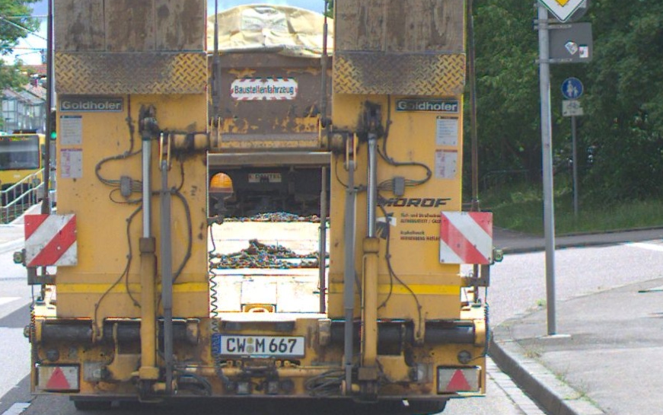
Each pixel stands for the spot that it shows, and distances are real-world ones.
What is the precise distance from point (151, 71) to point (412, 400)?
2267 mm

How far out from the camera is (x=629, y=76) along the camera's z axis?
1867 inches

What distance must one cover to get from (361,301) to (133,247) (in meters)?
1.25

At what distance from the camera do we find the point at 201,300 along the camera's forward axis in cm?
1394

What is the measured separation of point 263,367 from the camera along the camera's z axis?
548 inches

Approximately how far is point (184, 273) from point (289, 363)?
0.87 m

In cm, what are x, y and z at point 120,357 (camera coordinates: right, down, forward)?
(-114, 81, 1409)

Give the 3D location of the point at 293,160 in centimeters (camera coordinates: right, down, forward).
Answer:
(-36, -45, 2479)

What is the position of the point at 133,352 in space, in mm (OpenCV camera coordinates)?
(-1065, 780, 14029)

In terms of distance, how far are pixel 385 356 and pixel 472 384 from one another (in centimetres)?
57

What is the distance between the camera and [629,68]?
4743 centimetres

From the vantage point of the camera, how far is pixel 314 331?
1409 centimetres

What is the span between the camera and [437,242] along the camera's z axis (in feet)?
45.9

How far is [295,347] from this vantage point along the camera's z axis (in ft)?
46.4

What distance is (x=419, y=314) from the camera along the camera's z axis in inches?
551

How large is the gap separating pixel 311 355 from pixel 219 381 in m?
0.56

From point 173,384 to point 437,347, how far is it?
1431 mm

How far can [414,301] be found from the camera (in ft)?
45.9
